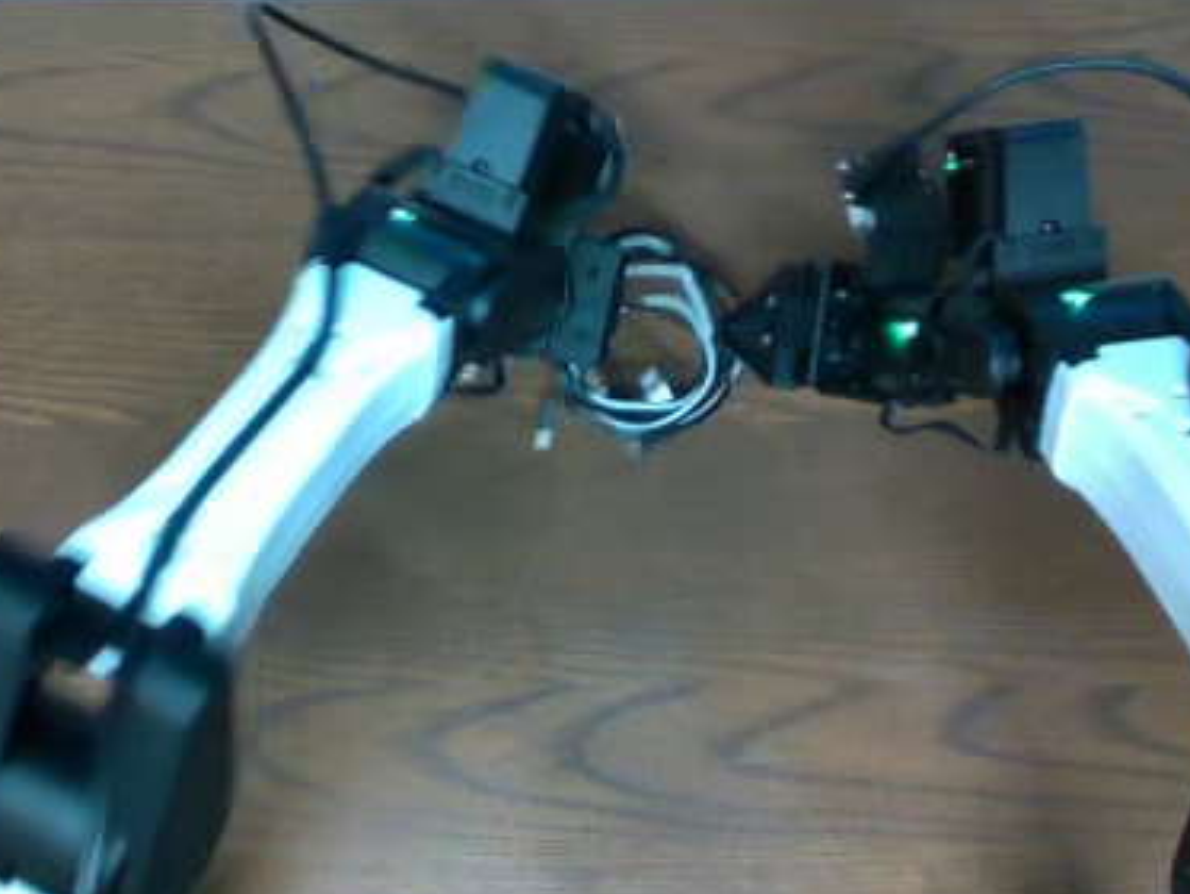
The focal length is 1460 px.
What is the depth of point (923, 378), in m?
0.729
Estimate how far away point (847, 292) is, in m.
0.751
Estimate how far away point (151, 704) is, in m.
0.459
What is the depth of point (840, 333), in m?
0.751
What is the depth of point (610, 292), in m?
0.750
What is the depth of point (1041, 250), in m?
0.651
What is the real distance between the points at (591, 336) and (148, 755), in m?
0.374
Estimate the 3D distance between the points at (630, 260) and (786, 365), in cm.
10.2
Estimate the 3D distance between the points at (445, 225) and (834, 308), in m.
0.245
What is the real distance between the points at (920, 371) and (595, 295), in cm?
16.7
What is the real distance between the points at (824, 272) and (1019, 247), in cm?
11.4
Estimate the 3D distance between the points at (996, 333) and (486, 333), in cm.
21.7
